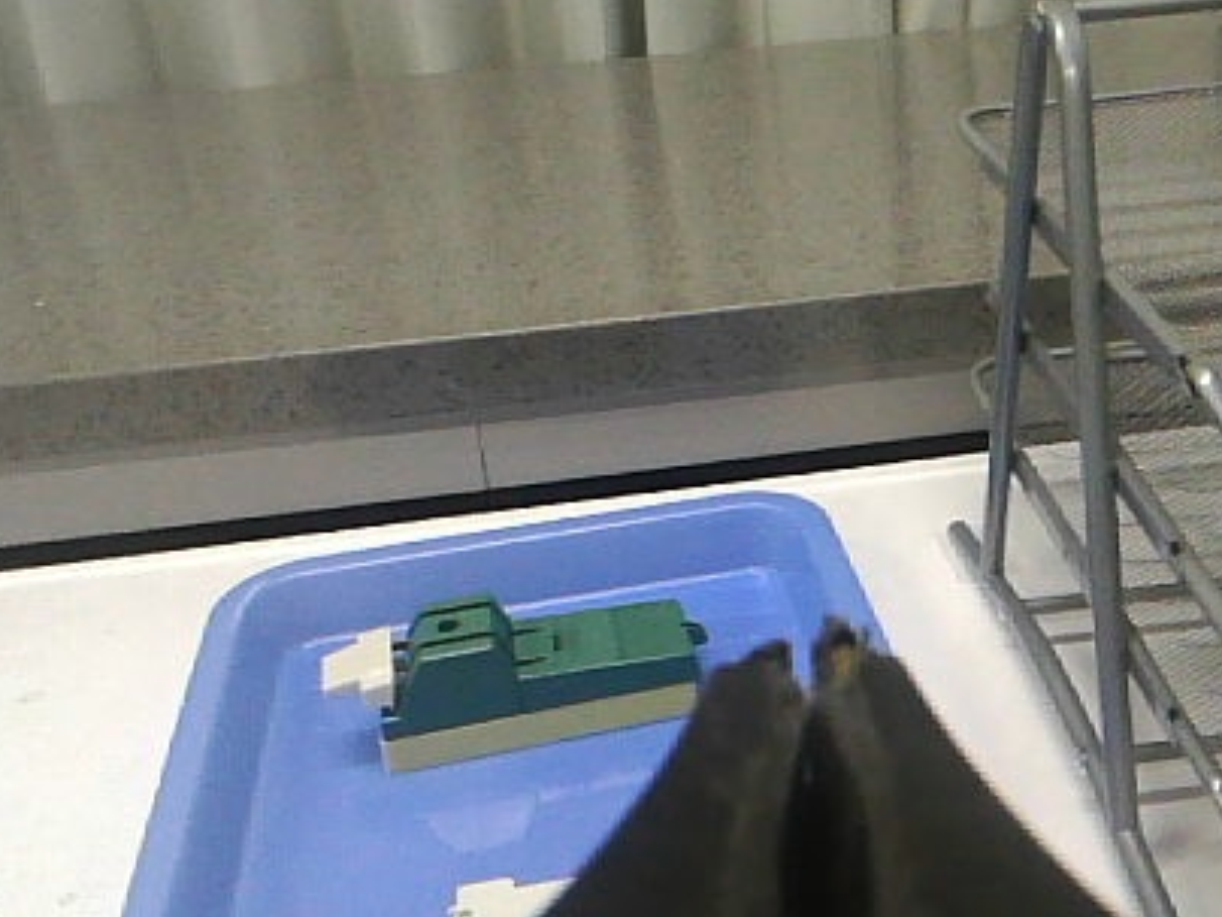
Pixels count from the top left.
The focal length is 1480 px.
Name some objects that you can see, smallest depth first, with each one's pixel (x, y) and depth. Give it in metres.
1. green plastic part: [473, 679]; 0.559 m
2. white plastic part: [367, 667]; 0.562 m

